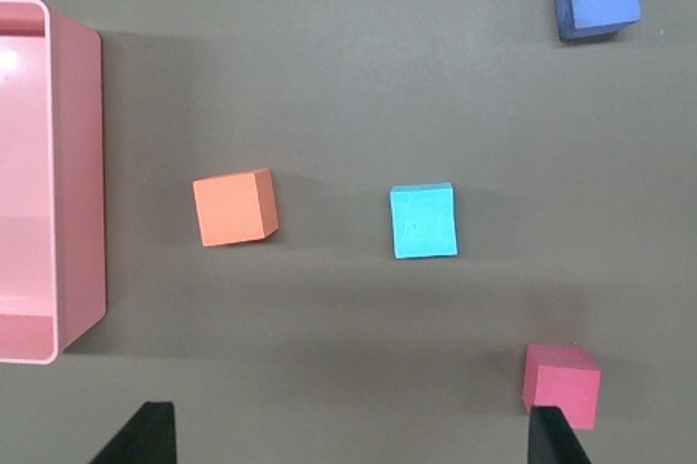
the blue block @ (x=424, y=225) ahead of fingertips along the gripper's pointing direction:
38.5 cm
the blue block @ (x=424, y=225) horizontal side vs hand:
right
